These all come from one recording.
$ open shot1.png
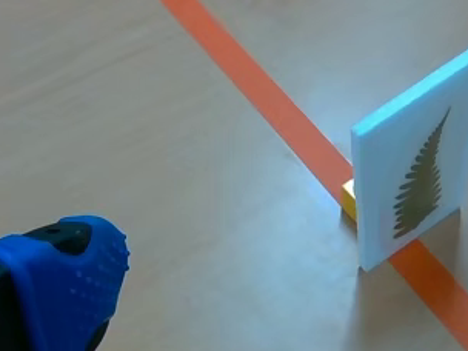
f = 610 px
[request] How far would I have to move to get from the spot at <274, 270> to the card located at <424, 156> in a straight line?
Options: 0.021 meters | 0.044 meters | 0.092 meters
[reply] 0.092 meters
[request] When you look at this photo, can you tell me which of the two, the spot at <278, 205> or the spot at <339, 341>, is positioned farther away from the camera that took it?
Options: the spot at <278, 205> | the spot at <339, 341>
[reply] the spot at <278, 205>
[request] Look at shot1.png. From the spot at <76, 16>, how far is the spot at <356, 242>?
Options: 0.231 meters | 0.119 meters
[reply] 0.231 meters
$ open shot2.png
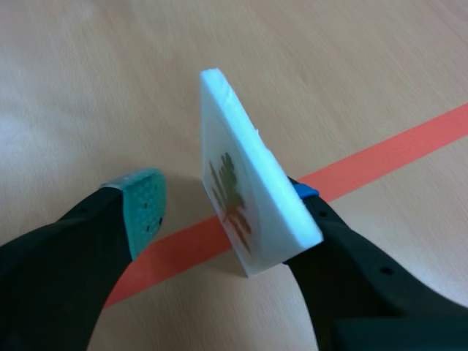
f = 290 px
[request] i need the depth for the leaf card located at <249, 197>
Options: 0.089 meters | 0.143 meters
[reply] 0.089 meters
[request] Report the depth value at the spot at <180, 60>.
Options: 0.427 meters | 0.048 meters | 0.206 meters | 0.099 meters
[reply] 0.206 meters
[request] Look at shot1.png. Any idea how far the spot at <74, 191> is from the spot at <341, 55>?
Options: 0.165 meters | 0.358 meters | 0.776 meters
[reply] 0.165 meters
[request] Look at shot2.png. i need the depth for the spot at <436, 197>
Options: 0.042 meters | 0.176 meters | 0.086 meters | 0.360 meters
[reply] 0.176 meters
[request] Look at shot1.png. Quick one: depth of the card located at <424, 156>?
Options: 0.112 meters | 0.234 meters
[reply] 0.234 meters
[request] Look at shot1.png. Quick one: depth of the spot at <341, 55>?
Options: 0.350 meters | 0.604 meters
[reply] 0.350 meters
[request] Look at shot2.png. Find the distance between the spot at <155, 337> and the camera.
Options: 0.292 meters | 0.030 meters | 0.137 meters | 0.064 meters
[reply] 0.137 meters
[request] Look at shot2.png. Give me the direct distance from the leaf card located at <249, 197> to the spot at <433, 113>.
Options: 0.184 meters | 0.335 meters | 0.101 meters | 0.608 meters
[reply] 0.184 meters
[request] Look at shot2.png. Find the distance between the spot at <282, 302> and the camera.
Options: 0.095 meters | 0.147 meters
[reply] 0.147 meters
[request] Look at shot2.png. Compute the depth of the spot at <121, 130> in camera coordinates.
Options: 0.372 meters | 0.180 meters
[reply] 0.180 meters
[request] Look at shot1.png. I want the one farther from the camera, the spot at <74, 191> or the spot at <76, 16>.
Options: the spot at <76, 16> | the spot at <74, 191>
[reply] the spot at <76, 16>
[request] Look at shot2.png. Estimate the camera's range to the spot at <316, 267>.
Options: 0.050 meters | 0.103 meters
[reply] 0.103 meters
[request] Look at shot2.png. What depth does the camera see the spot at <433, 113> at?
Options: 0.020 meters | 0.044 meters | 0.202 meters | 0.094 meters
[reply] 0.202 meters
